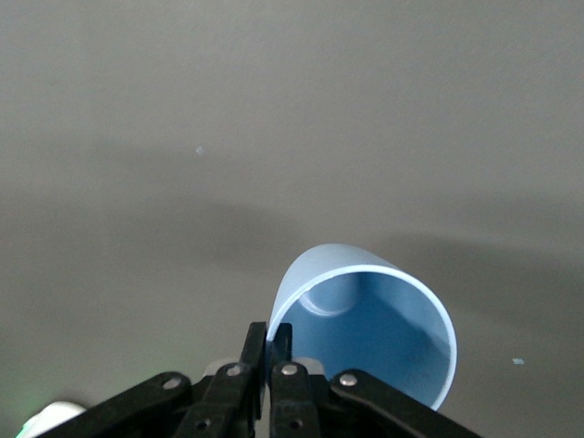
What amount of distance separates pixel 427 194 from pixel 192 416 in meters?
0.313

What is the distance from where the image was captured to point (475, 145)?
32.6cm

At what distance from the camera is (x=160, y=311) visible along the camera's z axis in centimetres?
48.0

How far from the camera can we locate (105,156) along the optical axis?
0.423 meters

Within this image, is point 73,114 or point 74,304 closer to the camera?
point 73,114

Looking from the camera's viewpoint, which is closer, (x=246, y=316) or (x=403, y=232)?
(x=403, y=232)

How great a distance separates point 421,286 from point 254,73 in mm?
281

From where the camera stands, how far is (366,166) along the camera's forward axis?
0.355m

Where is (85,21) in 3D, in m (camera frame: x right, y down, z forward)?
(-0.216, -0.207, 0.377)

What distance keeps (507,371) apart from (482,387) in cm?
3.4

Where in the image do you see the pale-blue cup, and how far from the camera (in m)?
(366, 331), 0.231 m

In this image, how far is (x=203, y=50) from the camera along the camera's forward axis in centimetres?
35.8

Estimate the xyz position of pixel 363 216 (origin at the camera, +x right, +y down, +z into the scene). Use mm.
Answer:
(74, -3, 372)

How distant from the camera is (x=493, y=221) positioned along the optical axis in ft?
1.124

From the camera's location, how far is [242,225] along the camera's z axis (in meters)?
0.408

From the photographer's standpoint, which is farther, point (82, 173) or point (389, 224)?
point (82, 173)

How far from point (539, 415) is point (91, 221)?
57.9 cm

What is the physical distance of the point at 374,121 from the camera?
340 mm
